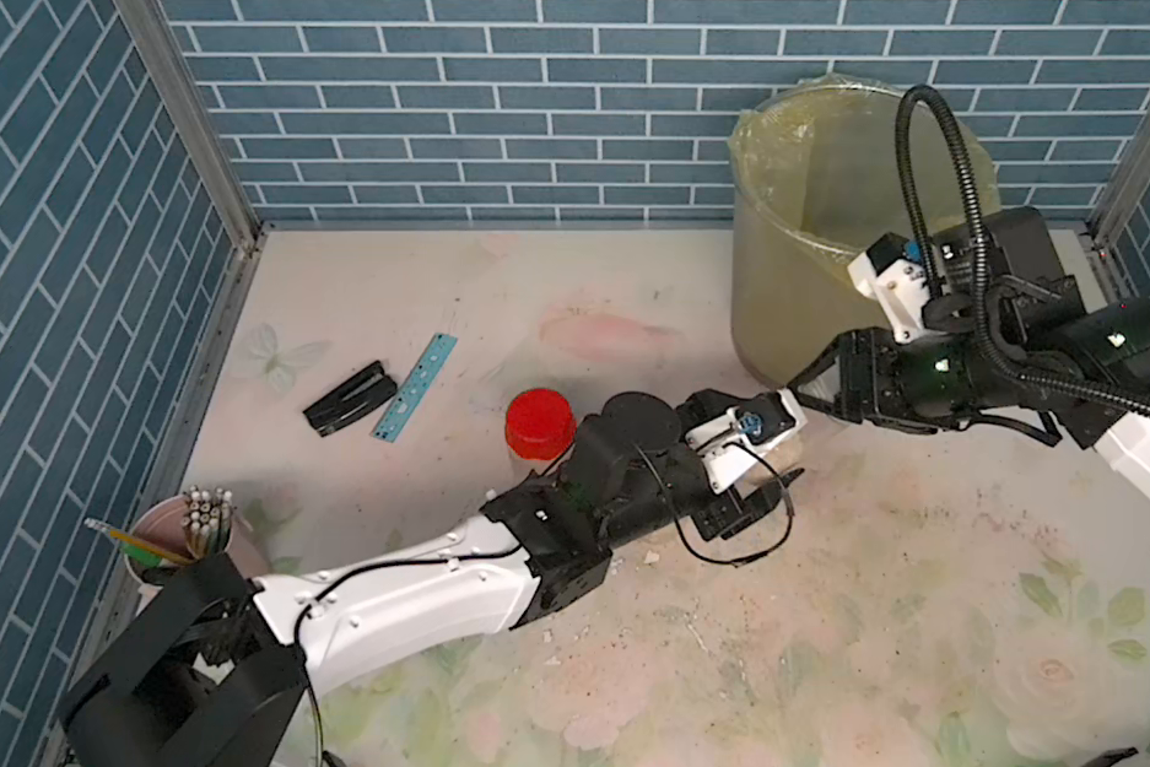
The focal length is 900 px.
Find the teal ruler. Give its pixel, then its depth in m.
(420, 381), 1.074 m
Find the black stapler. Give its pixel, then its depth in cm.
(365, 390), 103.4 cm
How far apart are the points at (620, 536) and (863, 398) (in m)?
0.203
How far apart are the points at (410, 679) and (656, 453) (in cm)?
42.6
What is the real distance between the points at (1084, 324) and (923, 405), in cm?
14.0
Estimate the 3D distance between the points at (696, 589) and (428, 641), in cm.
41.9
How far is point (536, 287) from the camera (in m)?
1.166
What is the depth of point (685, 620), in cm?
89.3
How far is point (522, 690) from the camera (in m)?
0.851
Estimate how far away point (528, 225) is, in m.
1.281
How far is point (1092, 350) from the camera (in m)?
0.500
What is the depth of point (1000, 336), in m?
0.546
